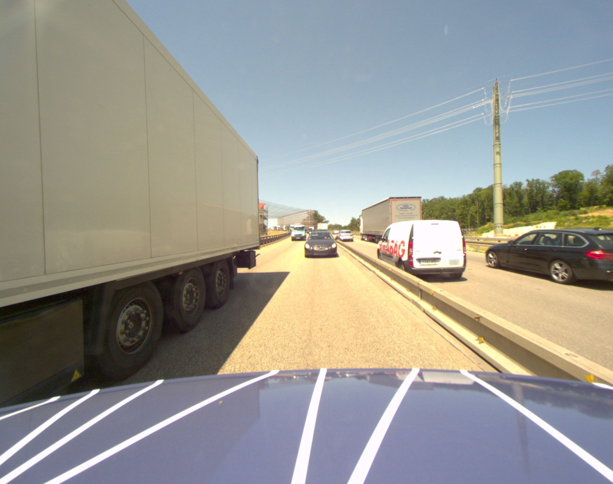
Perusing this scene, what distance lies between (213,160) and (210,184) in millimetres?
537

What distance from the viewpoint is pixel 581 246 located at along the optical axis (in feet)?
20.6

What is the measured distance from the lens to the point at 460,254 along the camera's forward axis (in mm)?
5720

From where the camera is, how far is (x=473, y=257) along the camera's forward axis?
5.71 meters

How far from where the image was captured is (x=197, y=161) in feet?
15.0

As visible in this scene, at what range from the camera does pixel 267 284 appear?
8676mm

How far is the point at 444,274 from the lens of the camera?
580 centimetres

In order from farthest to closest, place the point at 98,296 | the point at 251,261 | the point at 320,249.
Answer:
the point at 320,249 > the point at 251,261 > the point at 98,296

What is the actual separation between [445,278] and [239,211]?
4996mm

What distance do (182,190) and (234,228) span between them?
2.42 m

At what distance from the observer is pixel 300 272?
10.8 metres

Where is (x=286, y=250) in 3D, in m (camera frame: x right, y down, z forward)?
(-1.50, 0.66, 22.11)

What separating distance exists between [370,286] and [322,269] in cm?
362

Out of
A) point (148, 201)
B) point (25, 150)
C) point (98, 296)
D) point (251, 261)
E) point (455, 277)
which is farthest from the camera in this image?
point (251, 261)

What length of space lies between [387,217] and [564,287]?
15880 mm

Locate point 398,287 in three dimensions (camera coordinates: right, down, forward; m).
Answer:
(2.27, 1.11, 6.59)

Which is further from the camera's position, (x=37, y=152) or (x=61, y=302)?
(x=61, y=302)

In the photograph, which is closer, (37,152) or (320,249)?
(37,152)

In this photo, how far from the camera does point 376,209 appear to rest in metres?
26.3

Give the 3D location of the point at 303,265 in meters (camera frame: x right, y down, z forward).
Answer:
(-0.08, 1.09, 12.97)

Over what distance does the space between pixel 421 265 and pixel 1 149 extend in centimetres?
646

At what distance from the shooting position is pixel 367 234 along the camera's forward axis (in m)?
31.6

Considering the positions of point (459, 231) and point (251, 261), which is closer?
point (459, 231)
